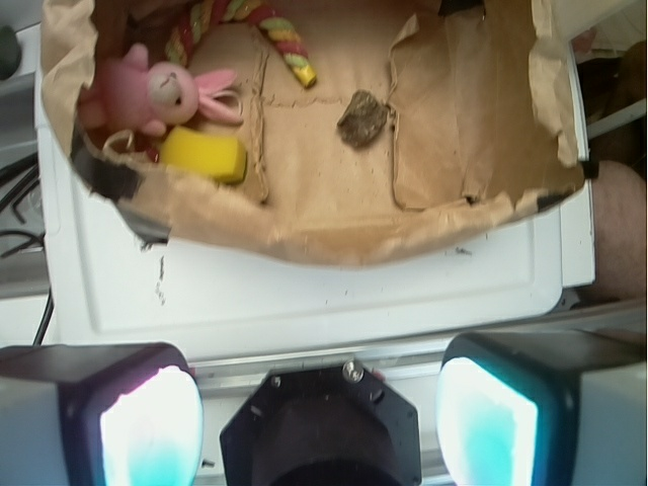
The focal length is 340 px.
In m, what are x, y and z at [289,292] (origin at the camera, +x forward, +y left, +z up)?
(0.256, 0.014, -0.034)

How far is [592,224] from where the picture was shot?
0.265m

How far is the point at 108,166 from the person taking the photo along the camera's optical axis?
0.117 metres

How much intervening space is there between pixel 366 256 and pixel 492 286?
0.182m

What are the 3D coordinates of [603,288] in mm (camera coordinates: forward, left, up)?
(270, -259, -35)

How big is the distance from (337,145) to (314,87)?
0.158 feet

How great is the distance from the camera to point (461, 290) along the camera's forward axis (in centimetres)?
25.8

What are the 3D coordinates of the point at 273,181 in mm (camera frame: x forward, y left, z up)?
(254, 26, 50)

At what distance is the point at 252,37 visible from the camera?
0.246m

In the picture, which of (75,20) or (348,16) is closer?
(75,20)

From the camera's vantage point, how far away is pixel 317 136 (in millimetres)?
256

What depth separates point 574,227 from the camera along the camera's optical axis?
26.3cm

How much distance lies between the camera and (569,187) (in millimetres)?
137

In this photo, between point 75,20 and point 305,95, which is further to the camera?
point 305,95

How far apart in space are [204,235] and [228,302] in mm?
130

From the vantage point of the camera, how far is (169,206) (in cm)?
12.5

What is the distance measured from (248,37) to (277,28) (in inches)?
1.08

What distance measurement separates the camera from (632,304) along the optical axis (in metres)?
0.263

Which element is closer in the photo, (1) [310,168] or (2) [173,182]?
(2) [173,182]

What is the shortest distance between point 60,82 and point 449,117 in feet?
0.827

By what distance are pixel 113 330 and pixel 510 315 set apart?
1.023 feet
